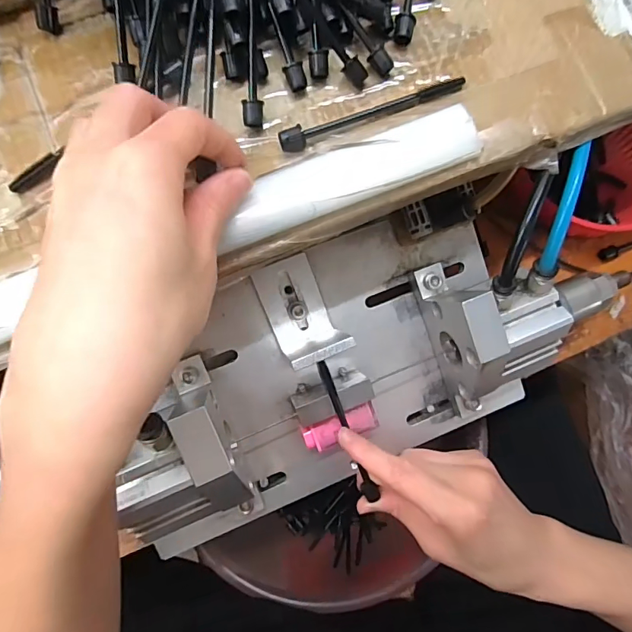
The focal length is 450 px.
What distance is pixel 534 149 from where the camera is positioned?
0.233 meters

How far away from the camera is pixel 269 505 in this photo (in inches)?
11.80

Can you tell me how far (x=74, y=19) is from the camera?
0.800 ft

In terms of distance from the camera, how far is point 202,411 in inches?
9.01

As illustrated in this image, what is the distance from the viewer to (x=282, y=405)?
302 mm

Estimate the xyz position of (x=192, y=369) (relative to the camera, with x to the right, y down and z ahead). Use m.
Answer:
(-0.075, 0.033, 0.281)

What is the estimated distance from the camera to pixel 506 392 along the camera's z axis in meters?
0.326

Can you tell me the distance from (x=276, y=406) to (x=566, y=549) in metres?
0.200

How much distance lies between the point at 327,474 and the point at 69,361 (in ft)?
0.714

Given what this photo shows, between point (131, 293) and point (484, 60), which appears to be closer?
point (131, 293)

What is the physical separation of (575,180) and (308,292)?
0.166 m

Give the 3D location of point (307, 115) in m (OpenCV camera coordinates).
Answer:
(-0.004, -0.101, 0.232)

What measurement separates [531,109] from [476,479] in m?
0.201

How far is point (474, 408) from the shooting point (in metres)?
0.305

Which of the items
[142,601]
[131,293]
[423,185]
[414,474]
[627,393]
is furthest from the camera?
[627,393]

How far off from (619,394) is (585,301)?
0.453 meters

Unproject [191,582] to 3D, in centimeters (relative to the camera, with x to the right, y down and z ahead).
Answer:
(-12.8, 27.7, 47.2)

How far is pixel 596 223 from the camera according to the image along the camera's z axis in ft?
1.135

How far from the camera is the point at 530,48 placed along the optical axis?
23.9 centimetres

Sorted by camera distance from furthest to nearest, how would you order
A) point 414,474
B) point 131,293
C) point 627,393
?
point 627,393, point 414,474, point 131,293

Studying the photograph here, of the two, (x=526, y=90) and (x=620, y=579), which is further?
(x=620, y=579)

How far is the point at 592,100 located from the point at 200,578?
528 mm

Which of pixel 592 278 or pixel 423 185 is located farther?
pixel 592 278
